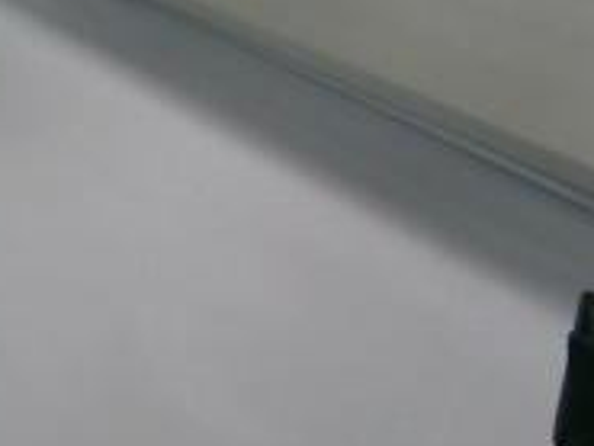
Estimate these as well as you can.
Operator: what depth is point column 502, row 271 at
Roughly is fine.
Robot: 0.23 metres
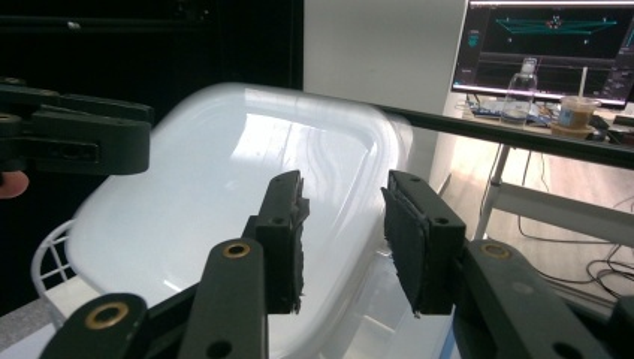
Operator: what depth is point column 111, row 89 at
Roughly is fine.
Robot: 1.06 metres
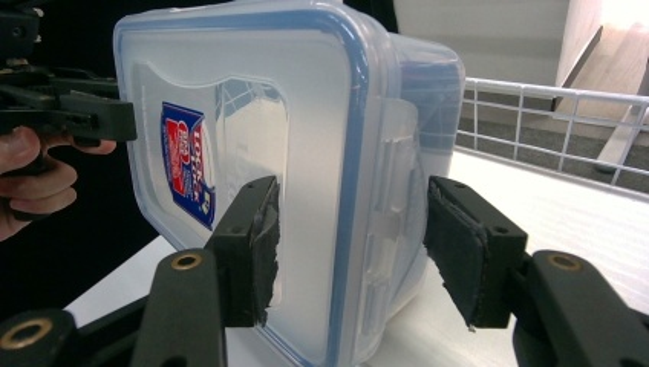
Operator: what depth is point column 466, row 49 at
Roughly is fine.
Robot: 1.55 metres
